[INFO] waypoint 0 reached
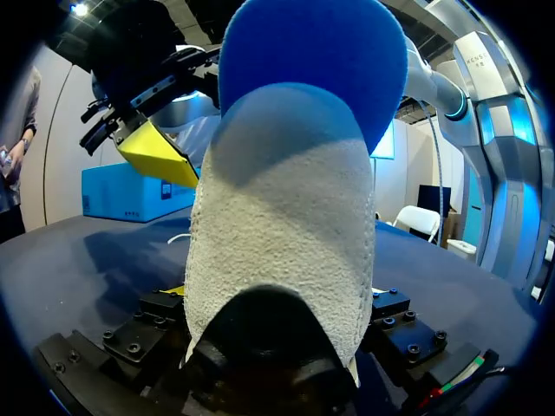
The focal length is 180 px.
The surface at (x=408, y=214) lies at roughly 106.5 cm from the camera.
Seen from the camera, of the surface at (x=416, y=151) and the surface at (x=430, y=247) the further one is the surface at (x=416, y=151).
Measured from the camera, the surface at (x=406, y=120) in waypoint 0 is 366.5 cm away.
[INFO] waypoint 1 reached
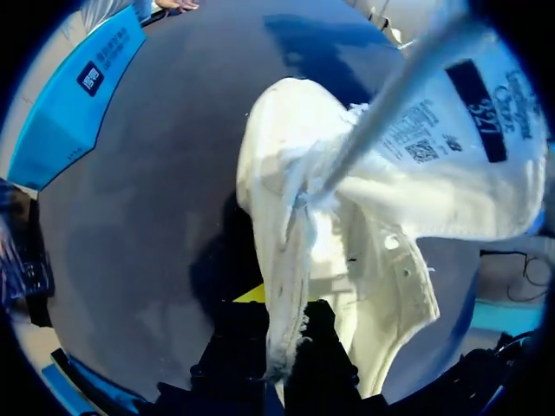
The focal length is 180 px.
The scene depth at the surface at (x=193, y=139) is 17.0 cm.
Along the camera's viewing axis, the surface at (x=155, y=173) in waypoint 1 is 16.2 cm out.
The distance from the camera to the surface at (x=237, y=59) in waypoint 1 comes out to 19.2 cm.
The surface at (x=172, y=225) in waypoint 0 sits 34.6 cm from the camera.
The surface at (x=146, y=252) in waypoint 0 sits 20.2 cm from the camera.
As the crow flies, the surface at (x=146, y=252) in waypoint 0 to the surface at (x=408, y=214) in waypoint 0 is 141.7 cm.
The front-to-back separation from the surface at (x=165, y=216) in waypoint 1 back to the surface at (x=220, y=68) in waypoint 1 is 3.0 cm.
